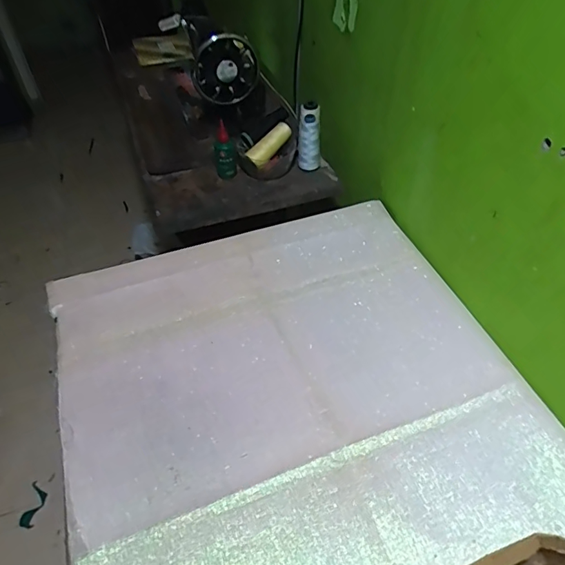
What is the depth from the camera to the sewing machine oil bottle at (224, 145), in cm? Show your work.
Opposite edges: (221, 119), (226, 179)
Physical span parallel to the image plane ≈ 12.3 cm
Span in the image = √((226 - 221)² + (179 - 119)²) = 60 px
Focal length ≈ 460 px
Depth = focal length × physical span / span in the image = 460 × 12.3 / 60 = 94.3 cm
